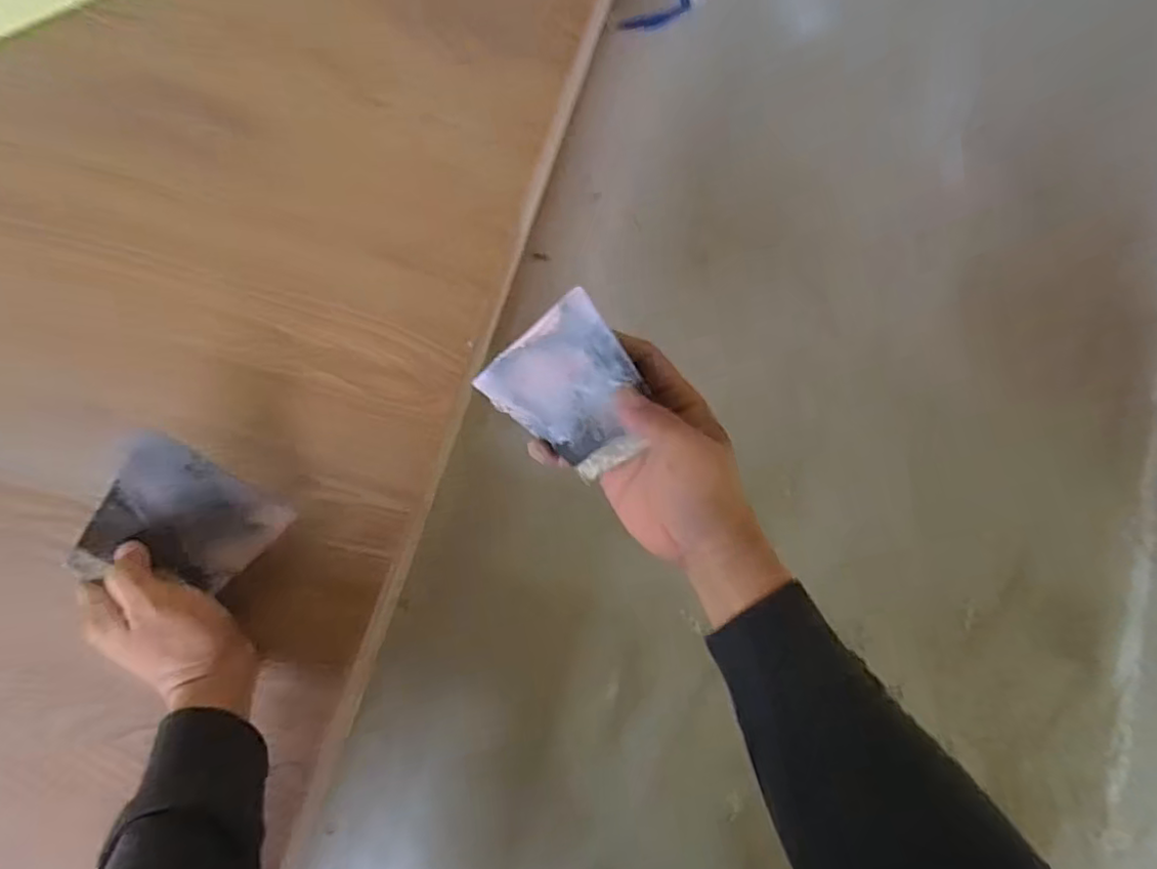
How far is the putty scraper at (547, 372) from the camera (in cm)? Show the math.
Opposite edges: (524, 332), (637, 454)
Actual size ~ 10.0 cm
Size in the image = sqrt((637 - 524)**2 + (454 - 332)**2) = 166 px
Focal length ~ 660 px
Depth = focal length * actual size / size in the image = 660 * 10.0 / 166 = 39.8 cm
